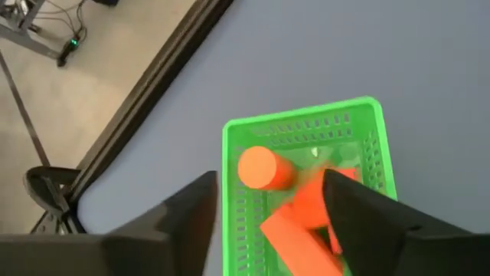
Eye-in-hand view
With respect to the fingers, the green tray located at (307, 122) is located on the right.
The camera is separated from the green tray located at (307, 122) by 8 inches.
